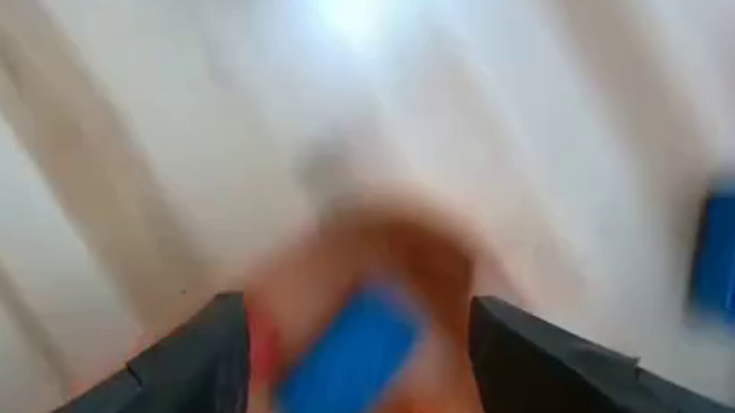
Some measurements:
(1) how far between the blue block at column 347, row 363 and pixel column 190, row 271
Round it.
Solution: 8 cm
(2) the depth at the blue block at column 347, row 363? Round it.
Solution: 25 cm
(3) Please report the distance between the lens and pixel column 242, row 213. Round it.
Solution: 25 cm
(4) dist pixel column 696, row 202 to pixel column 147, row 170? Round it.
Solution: 25 cm
